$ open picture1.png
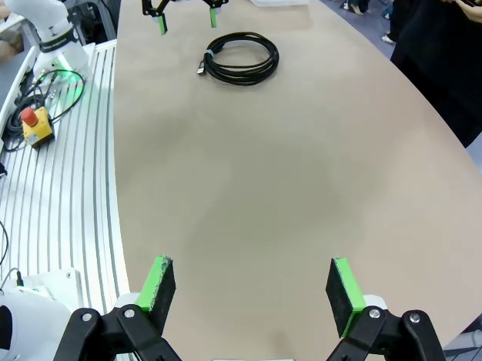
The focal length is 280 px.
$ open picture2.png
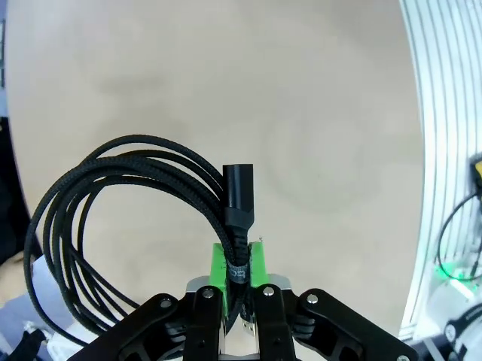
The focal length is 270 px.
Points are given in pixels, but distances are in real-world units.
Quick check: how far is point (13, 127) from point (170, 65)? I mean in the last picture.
29.6 cm
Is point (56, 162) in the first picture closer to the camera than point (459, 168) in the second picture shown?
No
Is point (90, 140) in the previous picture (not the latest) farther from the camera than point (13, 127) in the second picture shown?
Yes
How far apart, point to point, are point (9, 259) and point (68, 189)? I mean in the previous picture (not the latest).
21.8 cm
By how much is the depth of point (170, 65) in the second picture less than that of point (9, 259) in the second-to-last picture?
14.6 cm
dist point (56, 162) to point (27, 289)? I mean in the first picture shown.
34.1 cm
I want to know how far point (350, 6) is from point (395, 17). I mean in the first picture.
69.5 cm
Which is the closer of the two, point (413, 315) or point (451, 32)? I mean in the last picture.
Point (451, 32)
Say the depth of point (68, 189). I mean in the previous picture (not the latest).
53.0 cm
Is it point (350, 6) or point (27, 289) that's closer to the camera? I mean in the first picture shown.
Point (27, 289)
